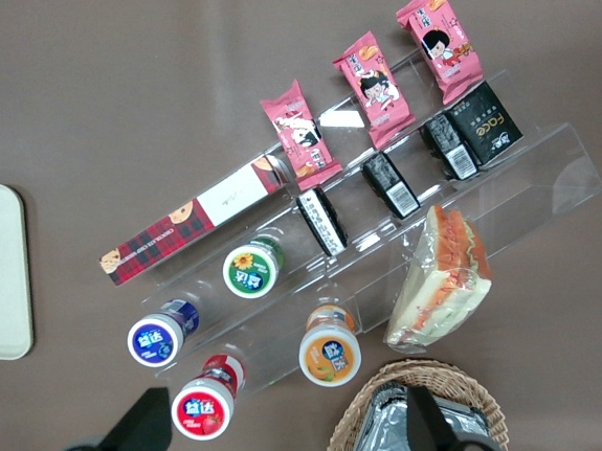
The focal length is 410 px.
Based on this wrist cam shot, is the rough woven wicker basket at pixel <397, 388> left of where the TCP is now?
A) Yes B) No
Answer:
B
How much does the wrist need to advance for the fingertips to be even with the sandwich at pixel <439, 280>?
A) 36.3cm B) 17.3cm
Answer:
B
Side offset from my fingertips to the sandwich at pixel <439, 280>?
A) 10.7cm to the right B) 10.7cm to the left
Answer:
A
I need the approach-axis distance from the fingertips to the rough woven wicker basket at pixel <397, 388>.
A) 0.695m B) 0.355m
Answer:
B
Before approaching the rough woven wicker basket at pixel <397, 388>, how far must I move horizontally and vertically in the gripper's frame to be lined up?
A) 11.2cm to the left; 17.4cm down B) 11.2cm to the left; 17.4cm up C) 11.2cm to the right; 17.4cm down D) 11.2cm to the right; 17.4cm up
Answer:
C
